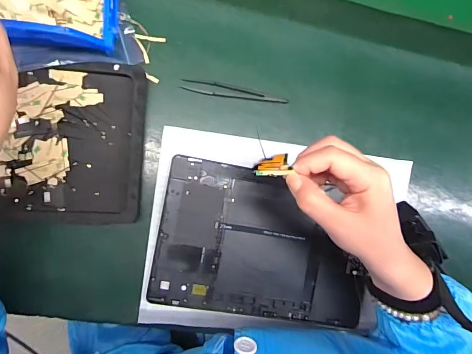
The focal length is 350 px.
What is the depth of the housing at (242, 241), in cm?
37.7
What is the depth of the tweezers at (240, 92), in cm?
37.0
